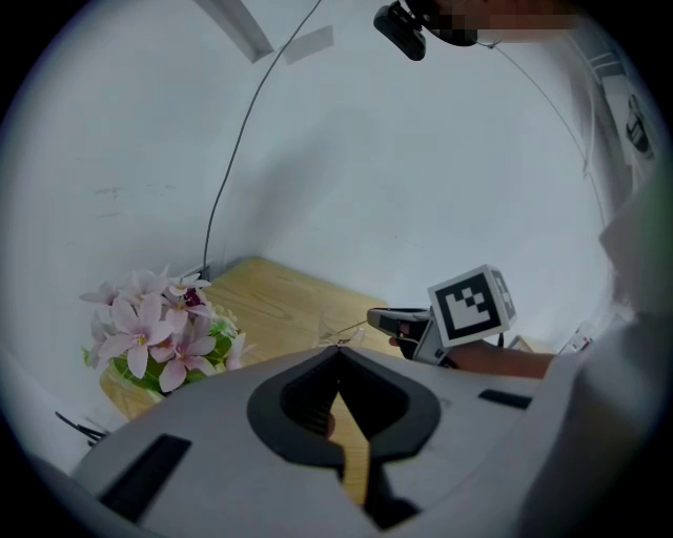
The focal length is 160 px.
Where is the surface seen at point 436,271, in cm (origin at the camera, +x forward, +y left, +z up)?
(60.8, -42.1, -1.1)

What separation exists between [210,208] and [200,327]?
507 mm

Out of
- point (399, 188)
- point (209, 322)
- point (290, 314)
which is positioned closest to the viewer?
point (209, 322)

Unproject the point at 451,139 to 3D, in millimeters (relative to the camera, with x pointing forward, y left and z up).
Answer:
(404, -414, 472)

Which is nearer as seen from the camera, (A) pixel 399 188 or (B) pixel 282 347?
(B) pixel 282 347

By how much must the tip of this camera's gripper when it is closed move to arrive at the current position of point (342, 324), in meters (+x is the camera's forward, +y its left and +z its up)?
(0.351, -0.007, -0.112)

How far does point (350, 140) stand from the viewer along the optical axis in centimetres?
44.8

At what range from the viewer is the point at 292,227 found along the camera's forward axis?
0.584m

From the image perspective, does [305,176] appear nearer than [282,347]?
No

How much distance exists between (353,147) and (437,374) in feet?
2.000

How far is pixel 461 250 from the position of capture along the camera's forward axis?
561mm

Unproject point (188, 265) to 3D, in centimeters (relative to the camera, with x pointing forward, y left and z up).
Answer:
(42.5, 50.6, 1.3)

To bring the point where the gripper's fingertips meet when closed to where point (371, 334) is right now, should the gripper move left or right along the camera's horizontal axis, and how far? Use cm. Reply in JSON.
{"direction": "right", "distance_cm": 9.7}

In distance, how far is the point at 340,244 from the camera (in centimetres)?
59.8

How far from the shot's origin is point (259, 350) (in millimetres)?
294

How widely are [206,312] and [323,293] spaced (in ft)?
1.431

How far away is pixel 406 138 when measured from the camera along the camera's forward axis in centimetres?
42.7

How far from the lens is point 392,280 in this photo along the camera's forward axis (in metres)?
0.640

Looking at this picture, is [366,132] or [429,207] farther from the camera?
[429,207]

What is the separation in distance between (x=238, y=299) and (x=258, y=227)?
1.083 feet

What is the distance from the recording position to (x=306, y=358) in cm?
8.4

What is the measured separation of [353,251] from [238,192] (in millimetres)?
513

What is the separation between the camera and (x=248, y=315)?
1.166 ft

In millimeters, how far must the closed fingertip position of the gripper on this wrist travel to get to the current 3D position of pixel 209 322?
154

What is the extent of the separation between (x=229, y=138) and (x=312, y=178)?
1.053 ft

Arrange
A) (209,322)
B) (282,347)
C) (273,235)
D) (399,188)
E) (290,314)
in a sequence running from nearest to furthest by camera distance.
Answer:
1. (209,322)
2. (282,347)
3. (290,314)
4. (399,188)
5. (273,235)

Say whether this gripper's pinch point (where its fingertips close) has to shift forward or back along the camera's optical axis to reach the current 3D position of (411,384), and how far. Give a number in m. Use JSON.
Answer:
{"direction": "back", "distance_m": 0.056}
